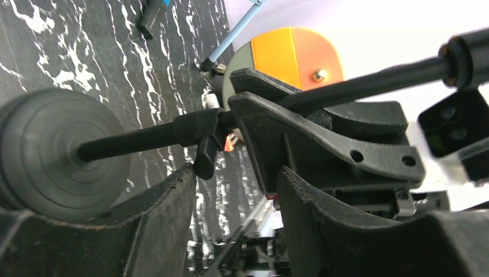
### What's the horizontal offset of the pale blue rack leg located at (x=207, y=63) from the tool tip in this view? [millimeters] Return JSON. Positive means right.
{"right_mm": -59}

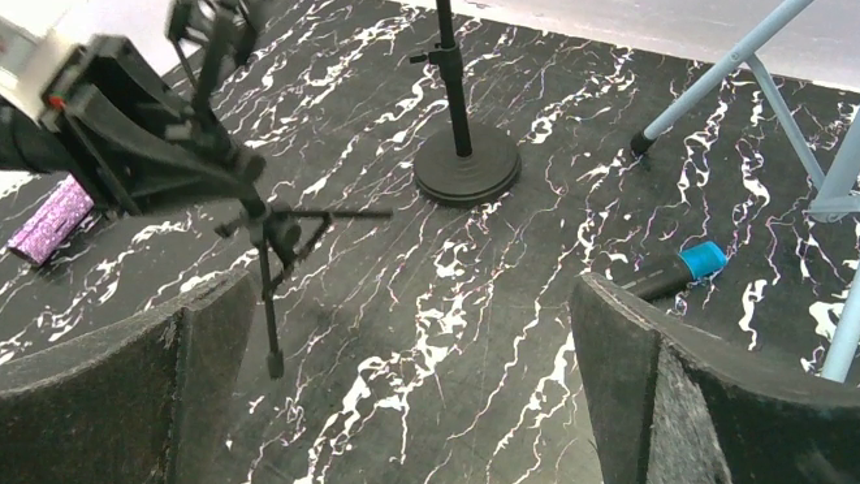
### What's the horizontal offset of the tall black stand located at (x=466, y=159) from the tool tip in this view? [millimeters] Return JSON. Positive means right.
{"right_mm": 41}

